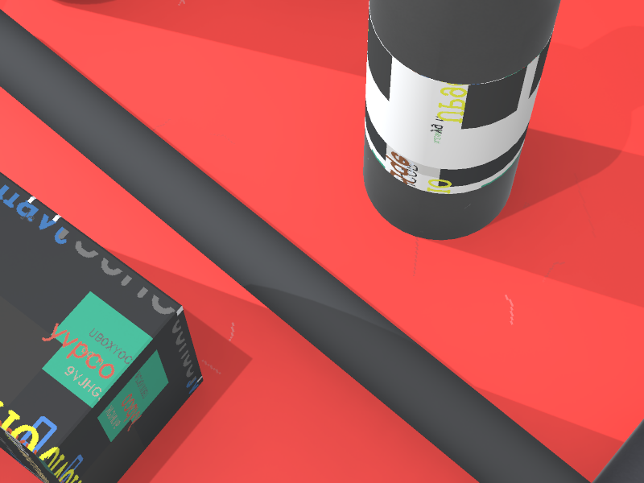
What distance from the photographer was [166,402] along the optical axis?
0.467 meters

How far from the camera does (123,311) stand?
42.0 cm

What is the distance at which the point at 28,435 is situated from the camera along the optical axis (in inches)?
15.89

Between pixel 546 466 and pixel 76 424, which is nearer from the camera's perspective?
pixel 76 424

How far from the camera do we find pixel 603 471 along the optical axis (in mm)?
458

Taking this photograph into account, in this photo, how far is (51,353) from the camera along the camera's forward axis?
41.5cm

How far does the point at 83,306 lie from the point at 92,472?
0.062 metres

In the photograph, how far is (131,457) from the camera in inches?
18.52

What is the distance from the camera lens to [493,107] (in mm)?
425

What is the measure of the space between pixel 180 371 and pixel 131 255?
70mm

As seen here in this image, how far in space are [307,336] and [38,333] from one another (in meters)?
0.106

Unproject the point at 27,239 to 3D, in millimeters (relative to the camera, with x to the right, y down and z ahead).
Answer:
(-97, -1, 432)

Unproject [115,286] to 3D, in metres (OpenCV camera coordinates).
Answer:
(-0.067, 0.014, 0.424)

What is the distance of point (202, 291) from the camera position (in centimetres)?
50.5

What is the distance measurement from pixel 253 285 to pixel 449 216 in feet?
0.256

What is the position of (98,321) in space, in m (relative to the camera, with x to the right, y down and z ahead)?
(-0.071, 0.026, 0.419)

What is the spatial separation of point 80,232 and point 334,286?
99 millimetres

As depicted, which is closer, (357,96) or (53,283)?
(53,283)

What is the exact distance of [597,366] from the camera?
491 millimetres

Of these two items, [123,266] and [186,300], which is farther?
[186,300]

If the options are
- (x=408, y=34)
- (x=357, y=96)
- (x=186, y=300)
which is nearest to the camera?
(x=408, y=34)

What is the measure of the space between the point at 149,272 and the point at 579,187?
0.173 metres

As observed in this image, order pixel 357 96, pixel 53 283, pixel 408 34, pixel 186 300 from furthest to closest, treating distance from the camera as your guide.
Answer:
pixel 357 96
pixel 186 300
pixel 53 283
pixel 408 34
